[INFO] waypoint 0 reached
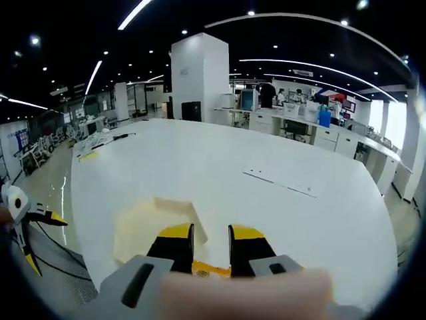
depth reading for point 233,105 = 2.63 metres.
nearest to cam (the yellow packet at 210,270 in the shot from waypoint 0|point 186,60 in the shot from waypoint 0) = The yellow packet at 210,270 in the shot from waypoint 0.
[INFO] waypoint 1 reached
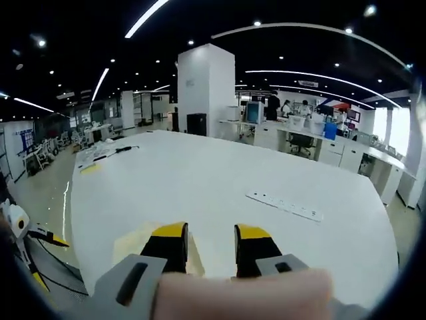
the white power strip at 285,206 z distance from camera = 0.41 metres.
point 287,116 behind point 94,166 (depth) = 4.10 metres.
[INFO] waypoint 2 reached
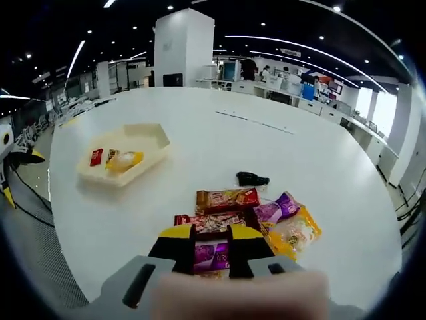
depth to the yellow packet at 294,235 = 0.13 metres.
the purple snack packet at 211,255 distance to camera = 0.11 metres.
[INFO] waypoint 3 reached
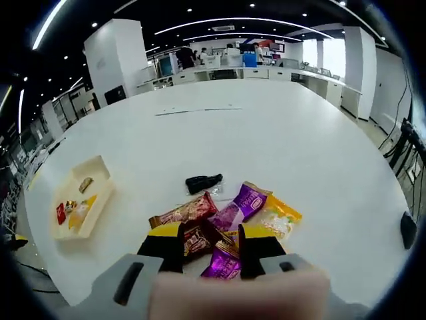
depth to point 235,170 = 0.21 metres.
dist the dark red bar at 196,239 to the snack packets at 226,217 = 0.04 metres.
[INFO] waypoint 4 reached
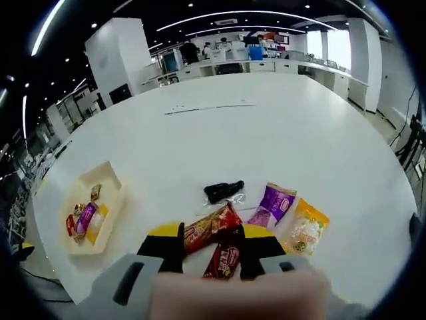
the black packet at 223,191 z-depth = 0.18 metres.
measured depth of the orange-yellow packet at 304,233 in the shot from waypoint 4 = 0.11 metres.
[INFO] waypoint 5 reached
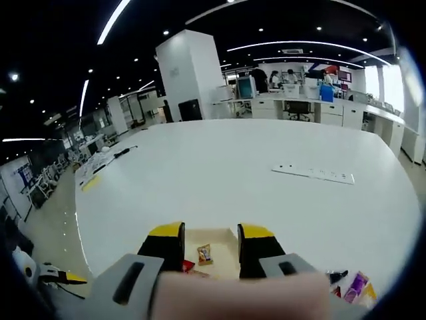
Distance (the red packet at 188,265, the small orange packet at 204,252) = 0.04 metres.
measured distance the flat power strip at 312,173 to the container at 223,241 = 0.33 metres.
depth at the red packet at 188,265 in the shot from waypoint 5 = 0.21 metres.
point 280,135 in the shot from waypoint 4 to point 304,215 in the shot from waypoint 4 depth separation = 0.12 metres.
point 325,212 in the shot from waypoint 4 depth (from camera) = 0.12 metres.
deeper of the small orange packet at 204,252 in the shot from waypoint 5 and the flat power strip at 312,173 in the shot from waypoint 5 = The flat power strip.
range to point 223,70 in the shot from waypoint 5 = 5.97 metres.
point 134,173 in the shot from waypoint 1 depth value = 0.64 metres.
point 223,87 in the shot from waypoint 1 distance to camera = 2.98 metres.
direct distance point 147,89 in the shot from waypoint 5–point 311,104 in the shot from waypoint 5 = 6.76 metres.
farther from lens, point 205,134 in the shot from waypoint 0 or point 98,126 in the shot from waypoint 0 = Point 98,126 in the shot from waypoint 0.
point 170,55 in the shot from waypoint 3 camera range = 1.71 metres.
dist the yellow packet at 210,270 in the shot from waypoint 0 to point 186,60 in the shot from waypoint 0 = 3.50 metres.
